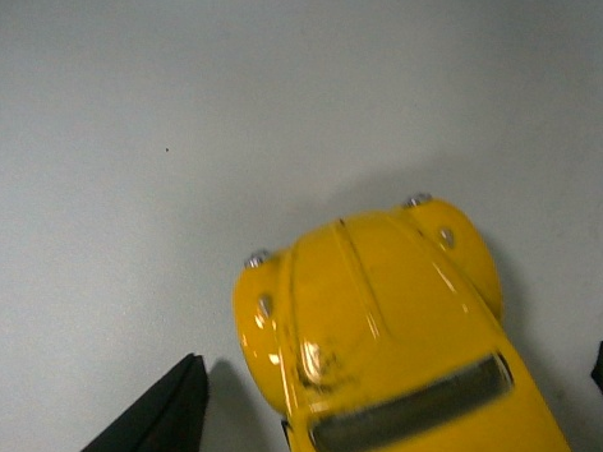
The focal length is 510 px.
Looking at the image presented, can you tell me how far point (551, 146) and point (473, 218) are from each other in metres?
0.03

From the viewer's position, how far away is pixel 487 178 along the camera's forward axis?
11.8 cm

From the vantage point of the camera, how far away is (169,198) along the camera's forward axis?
0.12 metres

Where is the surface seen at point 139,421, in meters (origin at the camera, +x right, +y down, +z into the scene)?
(-0.025, 0.030, 0.078)

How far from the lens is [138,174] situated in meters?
0.12

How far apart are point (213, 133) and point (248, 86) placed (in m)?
0.01

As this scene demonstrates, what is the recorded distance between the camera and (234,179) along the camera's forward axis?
122 millimetres

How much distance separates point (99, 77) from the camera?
0.447 ft

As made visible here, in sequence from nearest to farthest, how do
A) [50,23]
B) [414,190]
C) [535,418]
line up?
1. [535,418]
2. [414,190]
3. [50,23]

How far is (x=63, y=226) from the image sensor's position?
12.3cm

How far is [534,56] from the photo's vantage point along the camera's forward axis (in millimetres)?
128

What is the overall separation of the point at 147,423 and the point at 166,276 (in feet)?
0.14

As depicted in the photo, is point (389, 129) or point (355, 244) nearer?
point (355, 244)

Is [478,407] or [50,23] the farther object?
[50,23]

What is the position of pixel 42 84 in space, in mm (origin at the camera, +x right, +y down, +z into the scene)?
(-67, -36, 138)

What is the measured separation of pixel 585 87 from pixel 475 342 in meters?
0.08

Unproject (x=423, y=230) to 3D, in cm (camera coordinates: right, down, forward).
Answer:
(2.2, 0.1, 9.1)

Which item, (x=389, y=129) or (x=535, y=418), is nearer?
(x=535, y=418)

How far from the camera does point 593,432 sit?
0.10m

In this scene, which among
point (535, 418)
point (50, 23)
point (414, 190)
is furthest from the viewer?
point (50, 23)

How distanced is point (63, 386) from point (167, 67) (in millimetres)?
81

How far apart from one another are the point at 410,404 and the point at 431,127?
0.07m

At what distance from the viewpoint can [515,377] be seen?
0.07m
